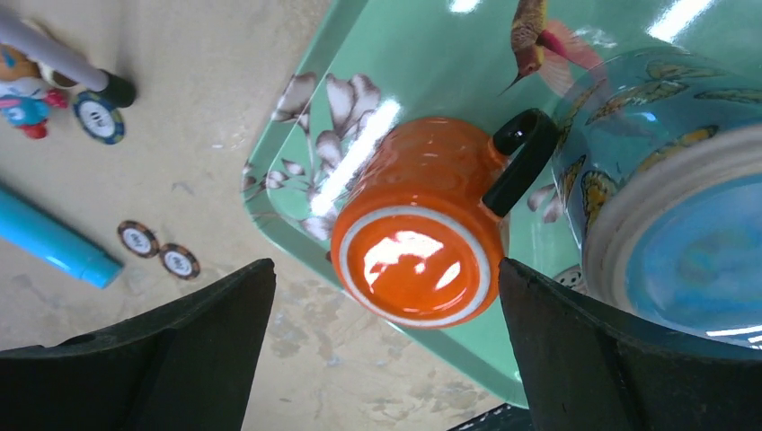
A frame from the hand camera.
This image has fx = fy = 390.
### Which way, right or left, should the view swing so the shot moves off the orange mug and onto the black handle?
right

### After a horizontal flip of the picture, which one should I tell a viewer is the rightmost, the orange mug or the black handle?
the orange mug

